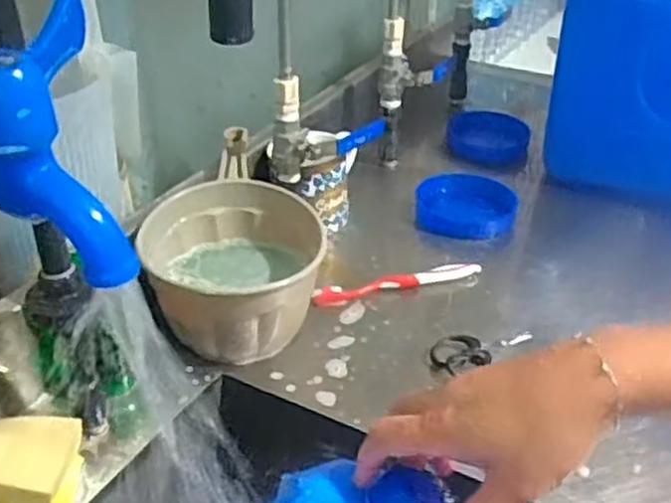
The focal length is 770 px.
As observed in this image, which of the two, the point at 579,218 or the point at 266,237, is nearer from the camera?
the point at 266,237

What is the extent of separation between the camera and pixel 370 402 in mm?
684

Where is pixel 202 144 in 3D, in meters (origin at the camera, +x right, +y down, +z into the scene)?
(-0.167, -0.134, 0.972)

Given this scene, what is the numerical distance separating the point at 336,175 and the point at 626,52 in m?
0.358

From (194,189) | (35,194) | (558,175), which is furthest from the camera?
(558,175)

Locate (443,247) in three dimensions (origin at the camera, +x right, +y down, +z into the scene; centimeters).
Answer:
(12.8, -0.5, 89.8)

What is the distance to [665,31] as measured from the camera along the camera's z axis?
0.836 meters

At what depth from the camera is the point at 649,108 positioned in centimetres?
89.0

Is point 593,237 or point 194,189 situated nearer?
point 194,189

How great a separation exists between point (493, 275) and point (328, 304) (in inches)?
7.31

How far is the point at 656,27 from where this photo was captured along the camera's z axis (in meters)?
0.837

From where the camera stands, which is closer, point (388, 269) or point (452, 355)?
point (452, 355)

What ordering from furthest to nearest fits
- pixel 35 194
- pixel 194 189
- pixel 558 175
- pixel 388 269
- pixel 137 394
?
pixel 558 175 → pixel 388 269 → pixel 194 189 → pixel 137 394 → pixel 35 194

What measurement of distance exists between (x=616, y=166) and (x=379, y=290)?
0.366 metres

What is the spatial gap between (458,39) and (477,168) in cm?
24.8

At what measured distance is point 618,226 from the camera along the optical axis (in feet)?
3.052

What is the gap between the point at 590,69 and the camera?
885 mm

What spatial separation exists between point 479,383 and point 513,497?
0.188ft

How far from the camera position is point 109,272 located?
28.5 centimetres

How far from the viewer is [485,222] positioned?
91.3 cm

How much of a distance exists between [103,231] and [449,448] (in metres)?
0.205

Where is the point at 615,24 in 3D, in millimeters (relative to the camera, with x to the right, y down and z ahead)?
(313, -254, 846)

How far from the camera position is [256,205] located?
79.4 cm
